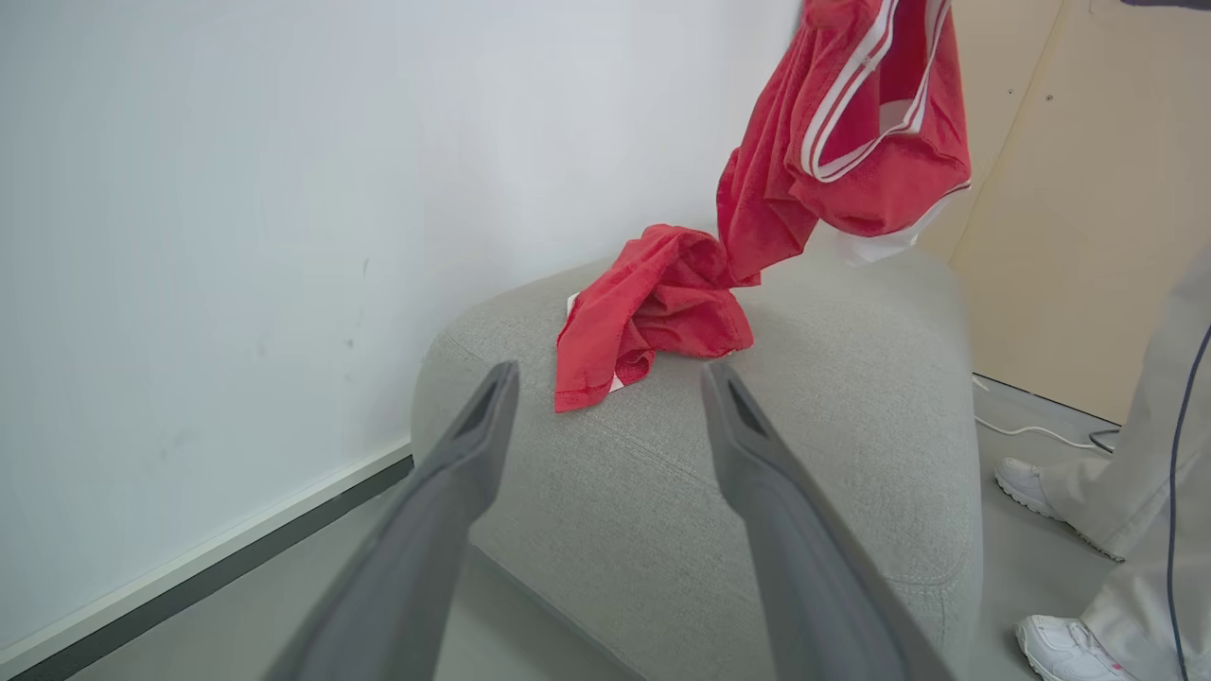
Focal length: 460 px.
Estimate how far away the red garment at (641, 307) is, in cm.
43.7
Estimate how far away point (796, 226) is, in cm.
38.4
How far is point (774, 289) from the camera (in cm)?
61.9
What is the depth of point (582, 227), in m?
0.839
